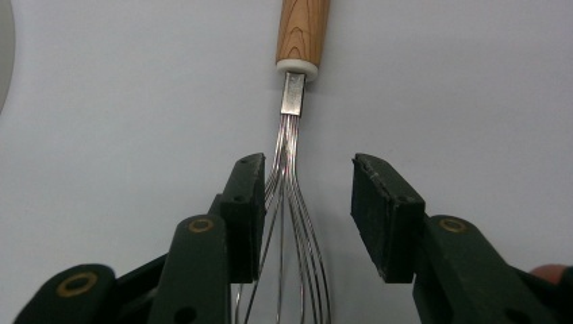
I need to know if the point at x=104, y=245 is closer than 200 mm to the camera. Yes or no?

yes

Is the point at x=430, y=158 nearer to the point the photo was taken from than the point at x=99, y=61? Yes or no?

yes

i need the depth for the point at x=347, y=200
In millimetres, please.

144 mm

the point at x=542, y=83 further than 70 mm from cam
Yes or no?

yes

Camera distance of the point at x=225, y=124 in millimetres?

157 mm

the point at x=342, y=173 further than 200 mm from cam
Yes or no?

no

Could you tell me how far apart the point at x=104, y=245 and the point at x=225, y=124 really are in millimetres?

95 mm

